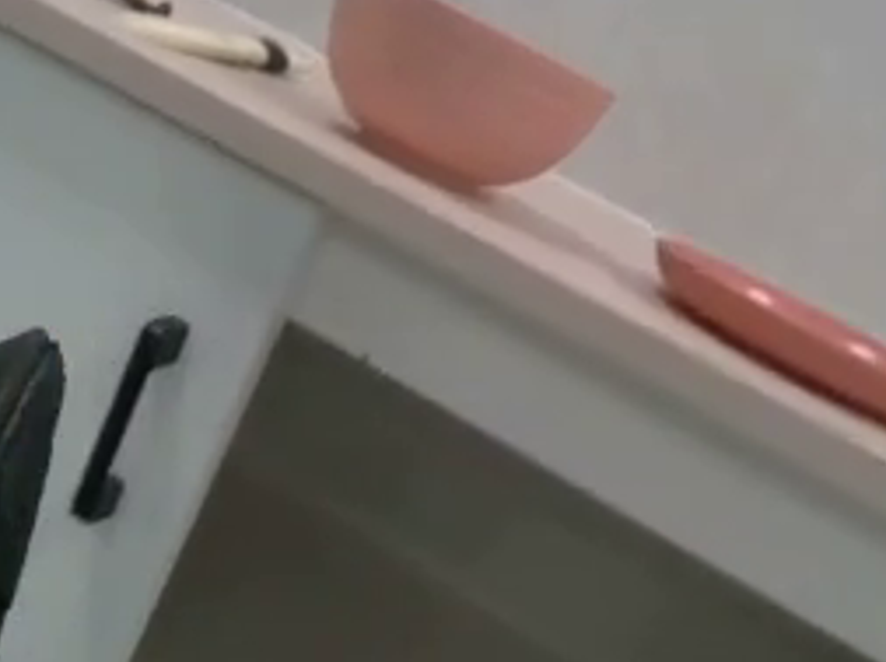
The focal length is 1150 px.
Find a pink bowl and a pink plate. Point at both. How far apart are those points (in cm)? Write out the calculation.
Pink bowl: pixel (471, 110), depth ≈ 49.2 cm
Pink plate: pixel (765, 323), depth ≈ 46.2 cm
Gap in the image plane ≈ 15.1 cm
Depth gap = 49.2 − 46.2 = 3.0 cm
Distance = √(gap in the image plane² + depth gap²) = √(15.1² + 3.0²) = 15.4 cm
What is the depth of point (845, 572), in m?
0.405
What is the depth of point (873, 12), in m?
0.892
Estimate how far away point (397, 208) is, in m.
0.433
